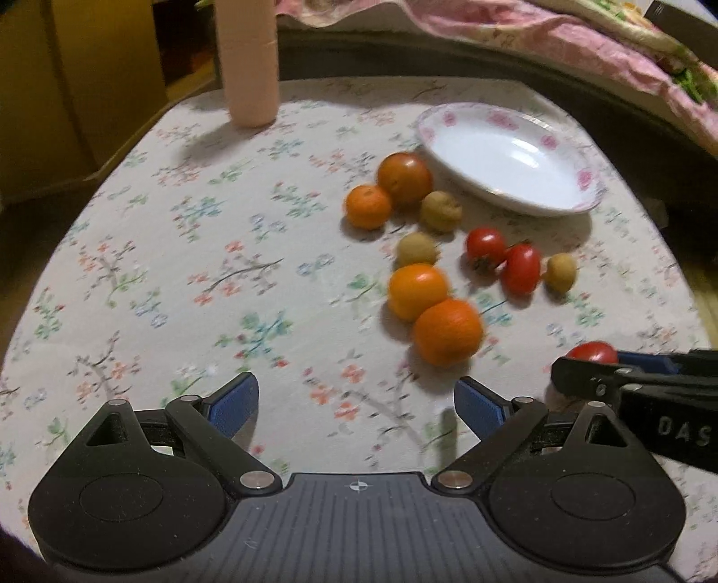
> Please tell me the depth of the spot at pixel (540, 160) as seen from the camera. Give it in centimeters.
29.3 centimeters.
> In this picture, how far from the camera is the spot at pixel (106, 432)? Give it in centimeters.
7.1 centimeters.
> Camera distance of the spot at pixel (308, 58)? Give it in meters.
0.354 meters.
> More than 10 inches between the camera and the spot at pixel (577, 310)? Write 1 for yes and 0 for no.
0
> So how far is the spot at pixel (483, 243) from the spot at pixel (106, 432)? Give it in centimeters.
21.3 centimeters.
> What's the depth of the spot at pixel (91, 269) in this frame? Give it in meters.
0.200 meters.
